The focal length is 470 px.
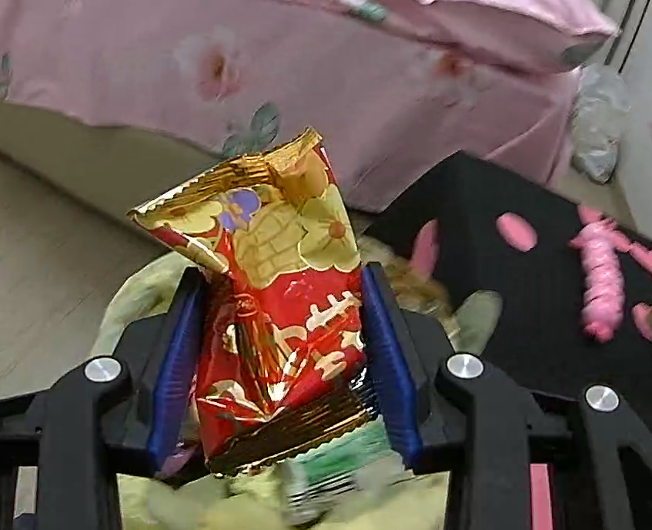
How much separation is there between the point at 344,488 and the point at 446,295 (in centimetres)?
17.7

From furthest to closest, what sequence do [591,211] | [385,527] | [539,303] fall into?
[591,211]
[539,303]
[385,527]

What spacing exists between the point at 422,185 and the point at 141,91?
1.509ft

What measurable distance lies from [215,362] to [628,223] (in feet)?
5.961

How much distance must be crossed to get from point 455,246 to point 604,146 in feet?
5.590

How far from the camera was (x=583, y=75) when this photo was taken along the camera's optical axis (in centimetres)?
169.5

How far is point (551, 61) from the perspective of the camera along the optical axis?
465 mm

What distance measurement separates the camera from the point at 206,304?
0.112m

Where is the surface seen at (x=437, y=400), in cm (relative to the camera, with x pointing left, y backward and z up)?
(-2.0, -8.1, -2.5)

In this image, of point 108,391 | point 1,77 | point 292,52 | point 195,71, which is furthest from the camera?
point 1,77

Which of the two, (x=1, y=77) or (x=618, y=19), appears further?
(x=618, y=19)

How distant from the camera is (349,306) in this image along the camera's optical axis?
0.115 meters

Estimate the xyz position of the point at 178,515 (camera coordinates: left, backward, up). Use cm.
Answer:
(6.2, -18.6, -11.7)

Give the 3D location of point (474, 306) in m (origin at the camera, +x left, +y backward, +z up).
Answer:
(-0.102, -0.314, -0.032)

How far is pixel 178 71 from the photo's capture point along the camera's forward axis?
621 mm

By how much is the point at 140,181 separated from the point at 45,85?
0.269 m

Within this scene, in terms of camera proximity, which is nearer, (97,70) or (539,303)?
(539,303)

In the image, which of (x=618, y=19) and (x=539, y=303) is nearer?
(x=539, y=303)

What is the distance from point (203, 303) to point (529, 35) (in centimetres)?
50.1

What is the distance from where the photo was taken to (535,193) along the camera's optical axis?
466 millimetres

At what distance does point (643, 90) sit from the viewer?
1.619m

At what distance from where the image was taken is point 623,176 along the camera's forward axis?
1.651 meters

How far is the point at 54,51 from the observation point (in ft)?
2.182
